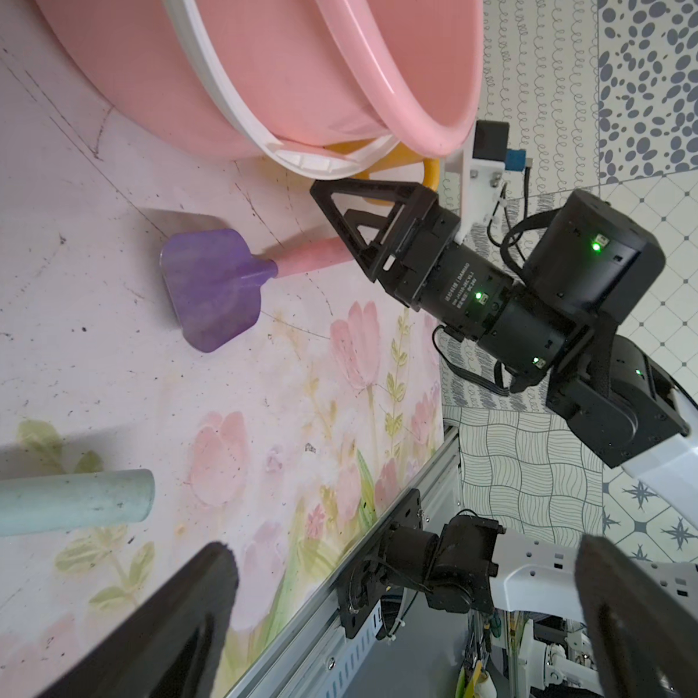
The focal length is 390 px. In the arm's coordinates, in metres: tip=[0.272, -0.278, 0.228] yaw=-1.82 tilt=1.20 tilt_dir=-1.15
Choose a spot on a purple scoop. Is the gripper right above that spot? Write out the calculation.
Purple scoop: pixel (211, 290)
Going straight down, the gripper lands at: (45, 489)
Offset right in the picture ≈ 0.086 m
Offset up in the picture ≈ 0.110 m
Picture right, in the arm's axes = (cos(yaw), sin(yaw)) = (cos(-1.82), sin(-1.82)) = (-0.247, -0.969)
Picture up, in the arm's axes = (-sin(yaw), cos(yaw)) = (0.969, -0.247)
Move = offset right × picture right + offset up × picture up = 0.086 × (-0.247, -0.969) + 0.110 × (0.969, -0.247) = (0.085, -0.111) m
New position = tip + move = (0.272, -0.278) + (0.085, -0.111) = (0.357, -0.389) m
Distance to move = √(0.085² + (-0.111)²) = 0.140 m
Lined up (within 0.02 m)? 0.140 ≥ 0.02, so no
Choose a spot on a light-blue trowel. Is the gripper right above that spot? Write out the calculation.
Light-blue trowel: pixel (7, 507)
Going straight down, the gripper lands at: (45, 489)
Offset right in the picture ≈ -0.012 m
Offset up in the picture ≈ -0.005 m
Picture right, in the arm's axes = (cos(yaw), sin(yaw)) = (cos(-1.82), sin(-1.82)) = (-0.247, -0.969)
Picture up, in the arm's axes = (-sin(yaw), cos(yaw)) = (0.969, -0.247)
Move = offset right × picture right + offset up × picture up = -0.012 × (-0.247, -0.969) + (-0.005) × (0.969, -0.247) = (-0.002, 0.013) m
New position = tip + move = (0.272, -0.278) + (-0.002, 0.013) = (0.270, -0.265) m
Distance to move = √((-0.002)² + 0.013²) = 0.013 m
Lined up (within 0.02 m)? 0.013 < 0.02, so yes
